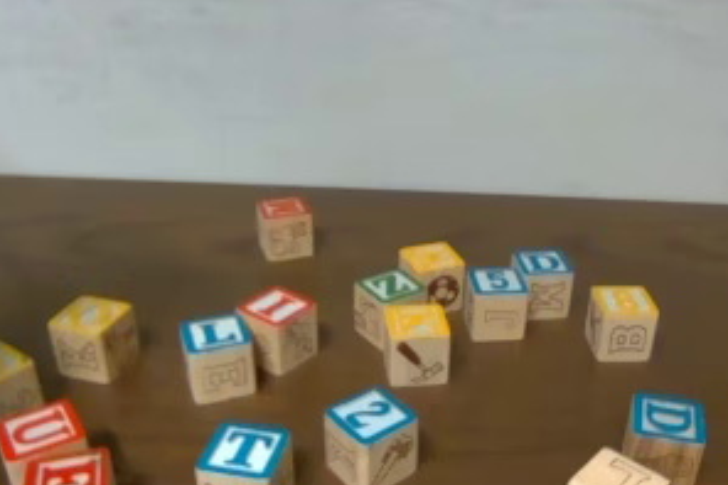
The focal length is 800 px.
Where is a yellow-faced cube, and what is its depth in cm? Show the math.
Position in the image: (92, 326)
Edge pixels: (94, 296), (94, 380)
Size in pixels = 380 - 296 = 84 px
Physical size ≈ 4.2 cm
Depth = focal length × physical size / size in pixels = 800 × 4.2 / 84 = 40.0 cm
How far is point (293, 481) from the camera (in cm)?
34.4
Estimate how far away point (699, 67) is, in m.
0.58
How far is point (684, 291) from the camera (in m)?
0.51
